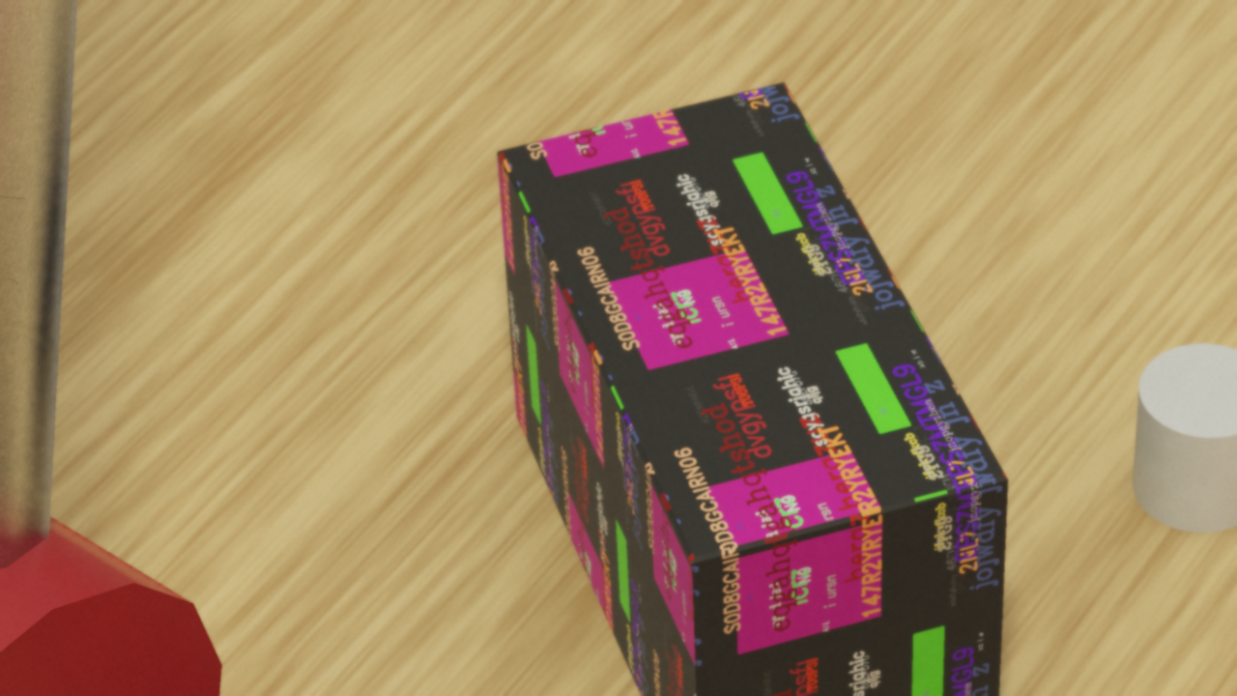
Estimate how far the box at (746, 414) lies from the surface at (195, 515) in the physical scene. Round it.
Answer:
Just about 0.15 metres.
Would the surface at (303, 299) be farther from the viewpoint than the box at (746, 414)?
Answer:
Yes
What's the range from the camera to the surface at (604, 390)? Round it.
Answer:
Somewhere near 0.79 metres.
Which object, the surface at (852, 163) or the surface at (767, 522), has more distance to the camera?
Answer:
That would be the surface at (852, 163).
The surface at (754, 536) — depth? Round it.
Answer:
Approximately 0.76 metres.
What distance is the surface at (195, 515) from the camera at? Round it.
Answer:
The depth is 0.87 metres.
